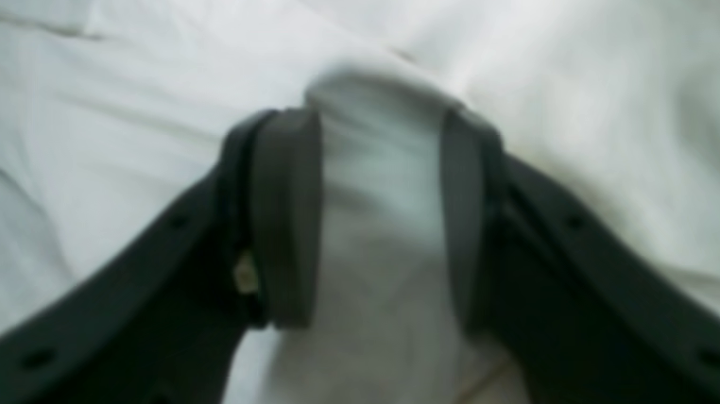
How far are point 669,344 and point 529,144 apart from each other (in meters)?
0.067

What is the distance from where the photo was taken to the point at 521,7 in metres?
0.114

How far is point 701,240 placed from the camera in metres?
0.111

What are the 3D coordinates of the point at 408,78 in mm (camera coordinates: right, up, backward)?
(12, 30, -122)

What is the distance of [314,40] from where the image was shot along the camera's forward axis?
0.130 metres

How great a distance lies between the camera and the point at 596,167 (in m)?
0.114

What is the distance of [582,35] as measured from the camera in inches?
4.43

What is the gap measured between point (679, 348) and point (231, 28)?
0.124 metres

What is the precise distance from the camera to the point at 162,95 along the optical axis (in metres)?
0.148

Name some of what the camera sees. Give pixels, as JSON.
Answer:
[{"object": "T-shirt", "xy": [623, 22]}]

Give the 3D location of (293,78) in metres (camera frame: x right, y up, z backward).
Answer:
(-0.017, 0.032, -0.133)

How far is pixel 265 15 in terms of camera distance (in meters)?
0.134

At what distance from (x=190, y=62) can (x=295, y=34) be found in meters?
0.033

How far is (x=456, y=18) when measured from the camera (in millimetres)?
118
